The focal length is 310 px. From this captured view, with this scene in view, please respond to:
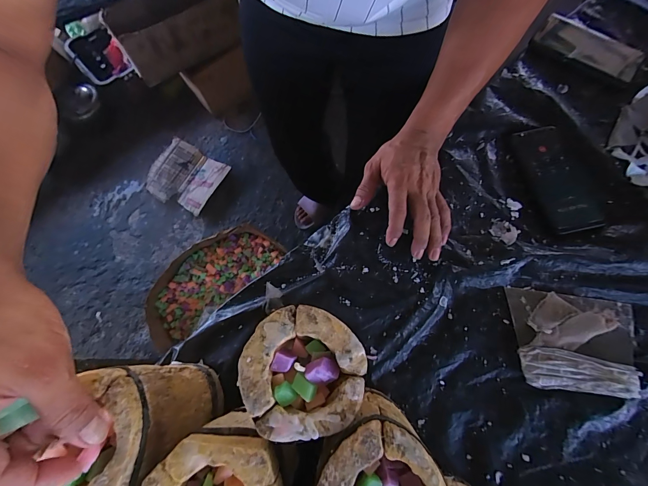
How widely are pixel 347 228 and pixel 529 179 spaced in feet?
0.840

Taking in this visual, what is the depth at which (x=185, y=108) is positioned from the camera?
1346 millimetres

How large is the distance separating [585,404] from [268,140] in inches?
48.79

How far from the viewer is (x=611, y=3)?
19.49 inches

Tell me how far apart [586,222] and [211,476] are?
478 mm

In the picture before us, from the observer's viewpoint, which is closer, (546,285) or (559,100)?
(546,285)

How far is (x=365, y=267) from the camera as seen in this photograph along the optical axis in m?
0.395

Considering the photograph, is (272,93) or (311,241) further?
(272,93)

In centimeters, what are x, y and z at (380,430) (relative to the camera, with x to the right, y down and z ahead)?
(3.8, 12.7, 20.9)

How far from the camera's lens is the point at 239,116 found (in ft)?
4.395

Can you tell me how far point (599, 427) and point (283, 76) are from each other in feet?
2.354

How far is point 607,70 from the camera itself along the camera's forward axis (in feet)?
1.513

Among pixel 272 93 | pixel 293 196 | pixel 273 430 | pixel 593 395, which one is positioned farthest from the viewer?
pixel 293 196

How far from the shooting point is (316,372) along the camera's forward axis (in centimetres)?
22.5

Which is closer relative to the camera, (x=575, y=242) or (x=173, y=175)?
(x=575, y=242)

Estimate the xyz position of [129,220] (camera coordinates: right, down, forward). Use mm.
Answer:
(-763, -88, 1207)

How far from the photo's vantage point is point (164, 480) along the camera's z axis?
0.679 feet

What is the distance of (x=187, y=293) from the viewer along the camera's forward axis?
3.124 ft

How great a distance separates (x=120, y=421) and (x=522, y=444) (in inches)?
14.86

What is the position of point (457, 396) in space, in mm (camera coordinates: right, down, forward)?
(149, 172, 345)

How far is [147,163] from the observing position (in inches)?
51.03

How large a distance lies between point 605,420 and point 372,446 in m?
0.296

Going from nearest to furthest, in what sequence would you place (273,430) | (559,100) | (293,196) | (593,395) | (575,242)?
(273,430), (593,395), (575,242), (559,100), (293,196)
